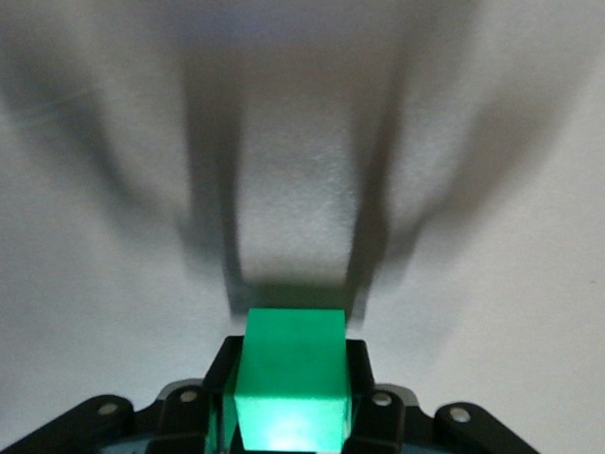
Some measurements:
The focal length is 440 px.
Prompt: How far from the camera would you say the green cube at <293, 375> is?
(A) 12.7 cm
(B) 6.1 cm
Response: A

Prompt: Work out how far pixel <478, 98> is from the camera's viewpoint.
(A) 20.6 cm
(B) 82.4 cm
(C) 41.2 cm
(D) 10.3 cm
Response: D

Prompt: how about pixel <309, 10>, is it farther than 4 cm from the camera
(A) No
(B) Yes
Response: B

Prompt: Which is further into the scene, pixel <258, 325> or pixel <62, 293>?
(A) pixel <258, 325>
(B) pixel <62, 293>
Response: B

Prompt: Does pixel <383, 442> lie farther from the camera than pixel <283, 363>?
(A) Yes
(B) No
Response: B

